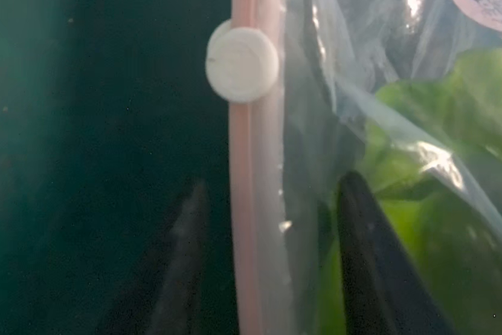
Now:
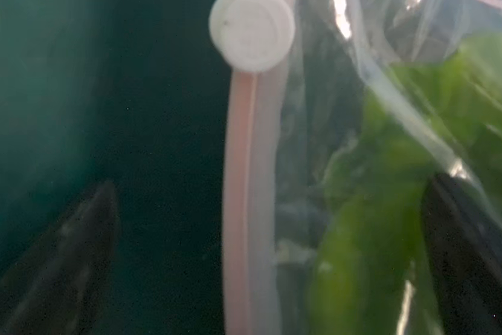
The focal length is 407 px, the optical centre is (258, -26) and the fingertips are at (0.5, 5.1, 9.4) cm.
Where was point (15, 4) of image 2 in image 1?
[42, 50]
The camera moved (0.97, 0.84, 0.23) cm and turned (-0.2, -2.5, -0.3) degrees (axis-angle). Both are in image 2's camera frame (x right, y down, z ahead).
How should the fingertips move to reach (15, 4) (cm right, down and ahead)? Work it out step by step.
In image 1: (42, 50)
Lens distortion: small
Corrected for the turn = (42, 50) rotated by (0.2, 2.5, 0.3) degrees = (64, 46)
Disparity in x = 64 − 15 = 49 px
Pixels from centre = 64 − 258 = -194 px
Depth = (focal length × move right − pixels from centre × move ahead) ÷ disparity = (407 × 0.97 − (-194) × 0.23) ÷ 49 = (394.79 − (-44.62)) ÷ 49 = 439.41 ÷ 49 = 9.0 cm
Right of the camera = (x − centre x) × depth ÷ focal length = (15 − 258) × 9.0 ÷ 407 = -5.4 cm
Down from the camera = (y − centre y) × depth ÷ focal length = (4 − (-26)) × 9.0 ÷ 407 = 0.7 cm
Offset = (right, down, depth) − fingertips = (-5.4, 0.7, 9.0) − (0.5, 5.1, 9.4) = (-5.9, -4.4, -0.4) cm
Between the fingers? no
